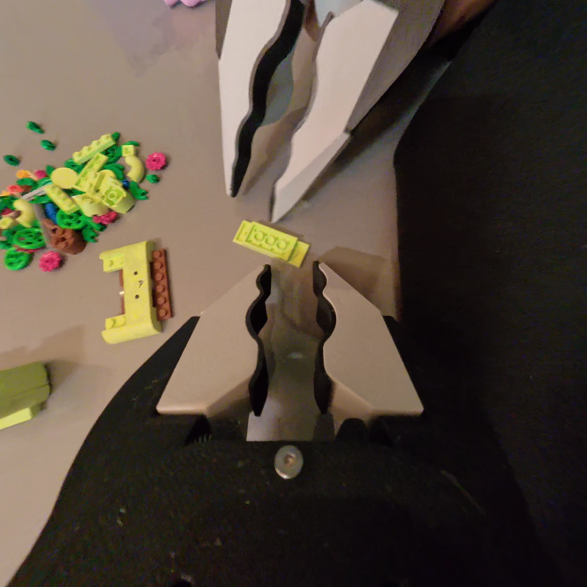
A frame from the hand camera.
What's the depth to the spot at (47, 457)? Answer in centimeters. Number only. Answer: 14.7
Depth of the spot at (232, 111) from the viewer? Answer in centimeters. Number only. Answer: 12.7
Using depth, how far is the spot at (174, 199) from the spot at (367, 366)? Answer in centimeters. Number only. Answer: 17.3
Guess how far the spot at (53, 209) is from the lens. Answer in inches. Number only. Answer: 6.9
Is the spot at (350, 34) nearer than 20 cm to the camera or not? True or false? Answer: True
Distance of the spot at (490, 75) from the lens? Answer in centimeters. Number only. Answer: 10.5
